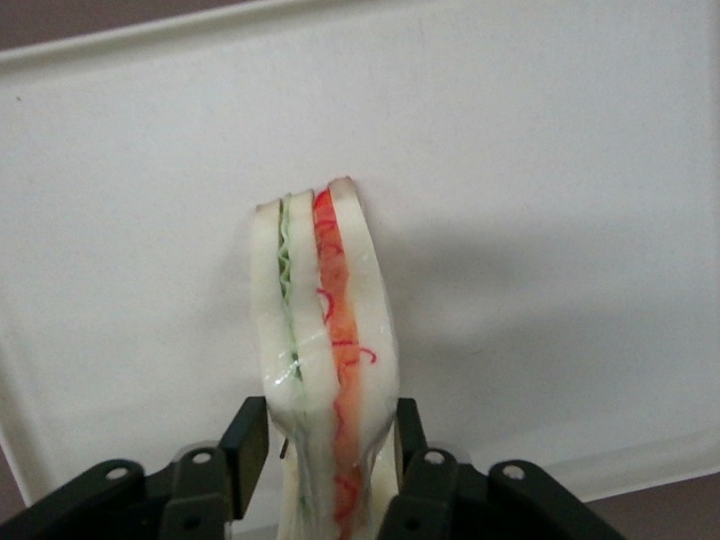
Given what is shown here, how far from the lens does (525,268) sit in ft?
0.711

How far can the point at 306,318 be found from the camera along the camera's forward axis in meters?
0.150

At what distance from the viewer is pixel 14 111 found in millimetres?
193

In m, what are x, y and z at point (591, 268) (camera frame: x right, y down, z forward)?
(0.115, -0.001, 0.218)

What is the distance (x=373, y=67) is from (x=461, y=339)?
0.135 m

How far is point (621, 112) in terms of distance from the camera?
205 millimetres

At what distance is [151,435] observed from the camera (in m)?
0.223

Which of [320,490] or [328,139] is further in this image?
[328,139]

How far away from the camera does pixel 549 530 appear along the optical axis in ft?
0.287

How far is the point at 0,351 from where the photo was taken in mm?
211

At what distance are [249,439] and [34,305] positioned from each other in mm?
142

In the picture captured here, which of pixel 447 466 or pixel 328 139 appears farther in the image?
pixel 328 139

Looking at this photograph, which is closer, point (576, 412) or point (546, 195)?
point (546, 195)

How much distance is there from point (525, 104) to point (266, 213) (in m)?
0.127

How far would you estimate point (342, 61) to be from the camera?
0.196 metres

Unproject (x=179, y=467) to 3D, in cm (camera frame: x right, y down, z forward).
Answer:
(-4.6, 5.0, 11.2)

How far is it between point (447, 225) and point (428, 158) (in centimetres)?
3.2

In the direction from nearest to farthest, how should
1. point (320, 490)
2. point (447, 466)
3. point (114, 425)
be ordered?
point (447, 466), point (320, 490), point (114, 425)

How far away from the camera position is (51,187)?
0.199 m

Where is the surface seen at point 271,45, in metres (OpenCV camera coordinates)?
(-0.038, -0.097, 0.193)

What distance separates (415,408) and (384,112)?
0.129 meters

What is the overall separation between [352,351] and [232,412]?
110 millimetres

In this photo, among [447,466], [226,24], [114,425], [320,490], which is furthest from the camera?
[114,425]
